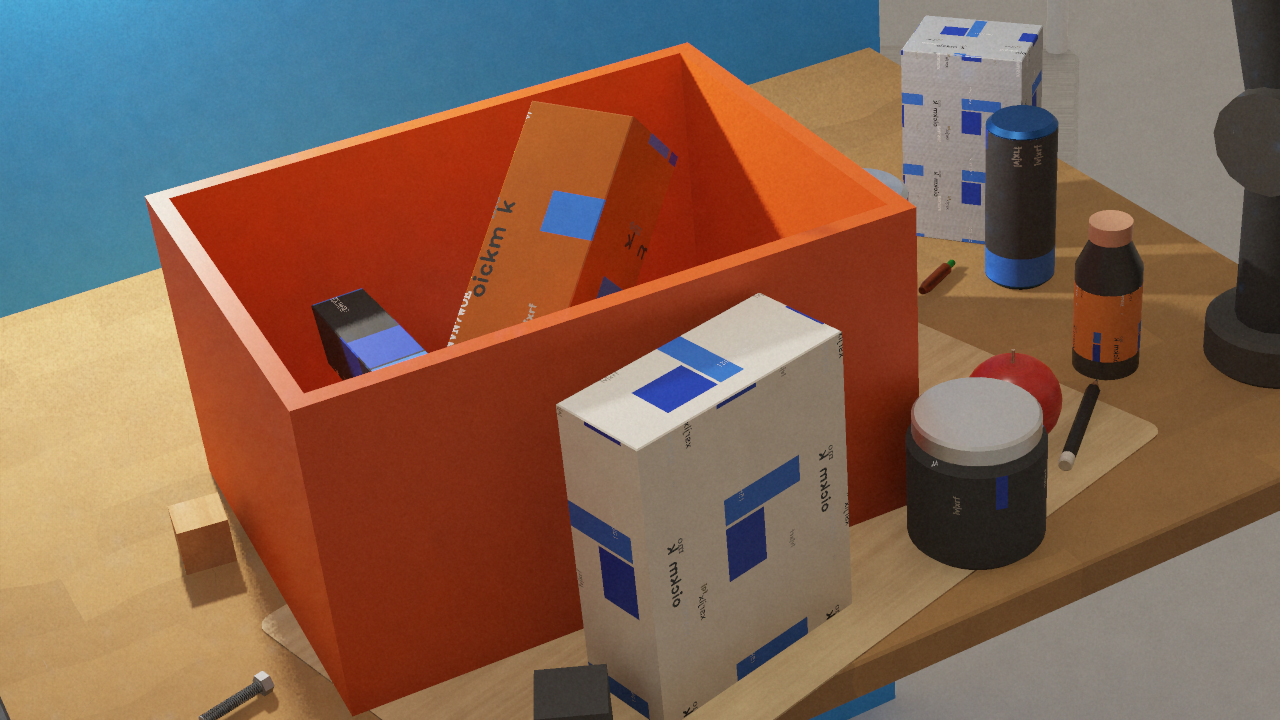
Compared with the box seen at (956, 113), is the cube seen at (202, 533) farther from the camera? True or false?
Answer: false
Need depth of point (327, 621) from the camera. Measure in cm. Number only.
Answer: 123
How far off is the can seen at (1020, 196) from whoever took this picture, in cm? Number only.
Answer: 156
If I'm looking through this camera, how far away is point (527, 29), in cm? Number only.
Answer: 181
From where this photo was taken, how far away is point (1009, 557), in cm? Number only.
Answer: 131
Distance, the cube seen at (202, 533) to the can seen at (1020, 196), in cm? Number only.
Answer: 64
